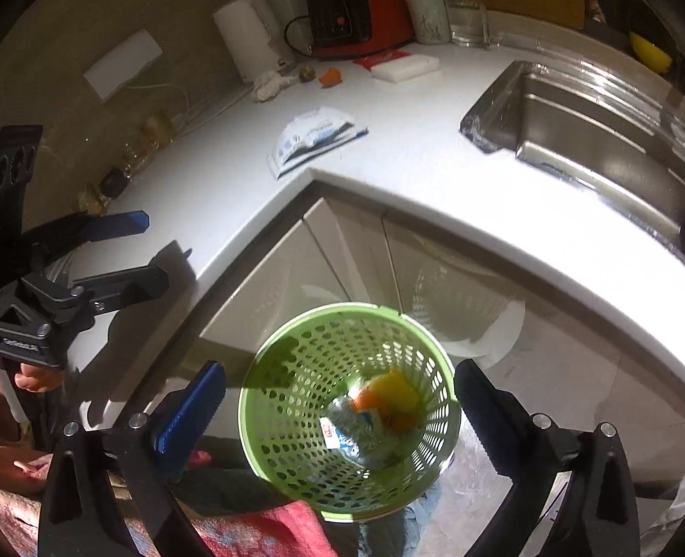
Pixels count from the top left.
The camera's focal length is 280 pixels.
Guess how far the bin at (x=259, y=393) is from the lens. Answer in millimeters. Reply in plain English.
The depth of the bin at (x=259, y=393) is 341 mm.
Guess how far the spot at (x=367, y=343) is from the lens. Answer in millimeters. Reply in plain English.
The depth of the spot at (x=367, y=343) is 422 mm.
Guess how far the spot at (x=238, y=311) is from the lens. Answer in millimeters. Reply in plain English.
The depth of the spot at (x=238, y=311) is 292 mm.
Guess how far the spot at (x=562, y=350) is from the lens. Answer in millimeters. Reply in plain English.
The depth of the spot at (x=562, y=350) is 205 mm.
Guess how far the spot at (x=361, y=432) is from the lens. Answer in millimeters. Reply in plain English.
The depth of the spot at (x=361, y=432) is 432 mm.
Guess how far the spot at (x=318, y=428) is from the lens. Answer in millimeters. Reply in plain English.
The depth of the spot at (x=318, y=428) is 468 mm.
